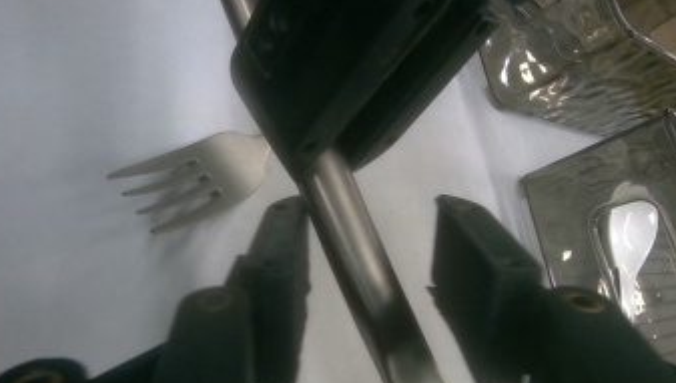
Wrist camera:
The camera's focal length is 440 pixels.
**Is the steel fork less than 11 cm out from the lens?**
No

